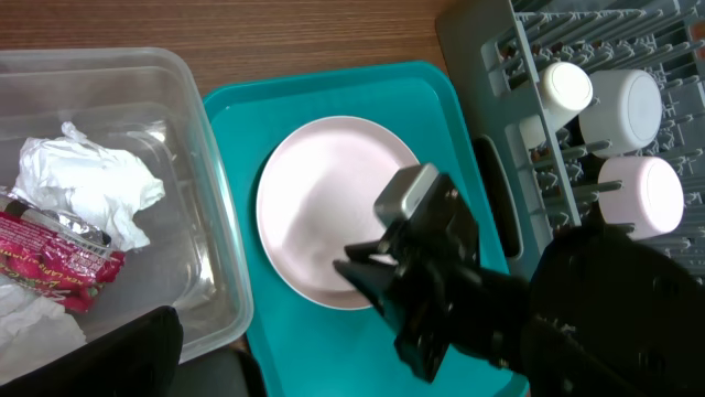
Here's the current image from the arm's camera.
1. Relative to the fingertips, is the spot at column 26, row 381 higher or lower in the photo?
lower
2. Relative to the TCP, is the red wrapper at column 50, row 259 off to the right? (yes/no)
no
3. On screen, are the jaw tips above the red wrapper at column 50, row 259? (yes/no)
no
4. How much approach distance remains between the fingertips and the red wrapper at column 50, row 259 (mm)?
116 millimeters
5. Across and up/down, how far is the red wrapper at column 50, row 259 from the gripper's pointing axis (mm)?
left: 195 millimeters and down: 63 millimeters
